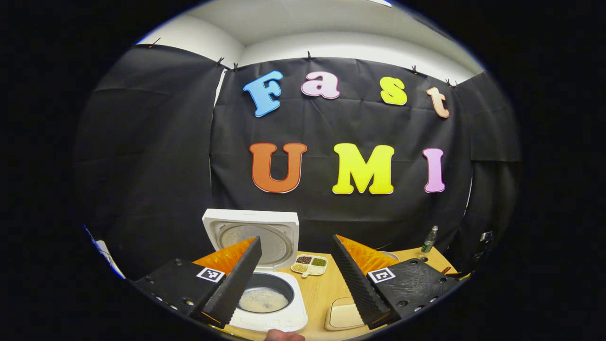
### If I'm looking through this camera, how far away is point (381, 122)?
71.5 cm

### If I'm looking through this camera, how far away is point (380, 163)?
73.2 cm

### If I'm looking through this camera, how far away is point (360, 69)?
69.3 cm

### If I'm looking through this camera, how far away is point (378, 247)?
72.7 cm

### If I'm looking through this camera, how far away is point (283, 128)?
80.4 cm

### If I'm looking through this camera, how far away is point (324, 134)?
77.7 cm

